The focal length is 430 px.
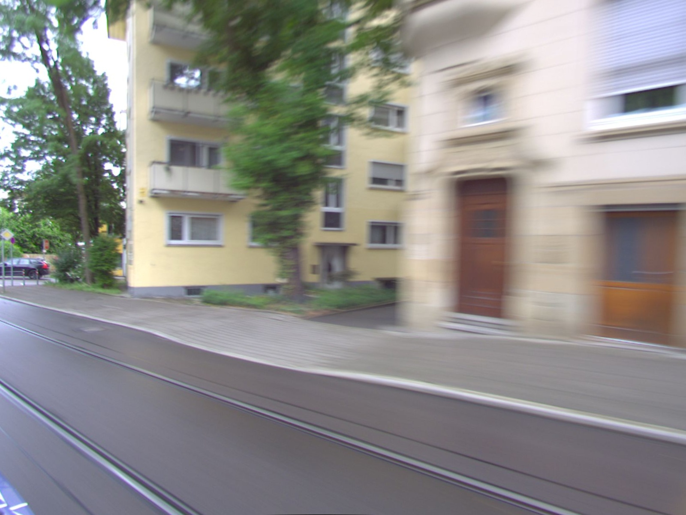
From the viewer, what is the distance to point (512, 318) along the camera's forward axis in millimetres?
7996

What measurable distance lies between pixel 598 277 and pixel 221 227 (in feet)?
47.1

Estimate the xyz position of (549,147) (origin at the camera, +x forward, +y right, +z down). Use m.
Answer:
(7.18, 3.38, -1.75)

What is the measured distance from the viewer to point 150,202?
16518 mm

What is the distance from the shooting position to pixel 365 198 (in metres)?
21.2

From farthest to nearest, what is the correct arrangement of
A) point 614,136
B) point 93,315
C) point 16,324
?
point 93,315
point 16,324
point 614,136

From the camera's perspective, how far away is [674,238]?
21.2 ft

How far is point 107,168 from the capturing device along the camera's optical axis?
31.2 meters

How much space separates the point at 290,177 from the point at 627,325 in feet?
26.4

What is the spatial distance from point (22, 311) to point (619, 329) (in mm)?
17029

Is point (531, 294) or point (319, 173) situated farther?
point (319, 173)

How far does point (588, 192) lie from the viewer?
681 cm

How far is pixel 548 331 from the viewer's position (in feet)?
23.6

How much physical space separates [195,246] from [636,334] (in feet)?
49.7

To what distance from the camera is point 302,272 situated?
1241cm

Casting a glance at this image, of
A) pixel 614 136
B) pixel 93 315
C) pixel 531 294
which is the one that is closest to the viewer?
pixel 614 136

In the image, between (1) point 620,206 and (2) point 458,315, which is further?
(2) point 458,315

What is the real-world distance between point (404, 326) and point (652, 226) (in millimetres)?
5063

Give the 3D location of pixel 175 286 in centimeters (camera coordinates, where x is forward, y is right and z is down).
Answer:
(1708, -681, 114)

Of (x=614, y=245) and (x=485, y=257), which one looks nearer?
(x=614, y=245)

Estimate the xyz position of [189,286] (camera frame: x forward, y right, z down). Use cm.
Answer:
(1733, -634, 114)

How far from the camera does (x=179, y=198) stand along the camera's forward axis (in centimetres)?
1591

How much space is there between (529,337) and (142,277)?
46.9ft
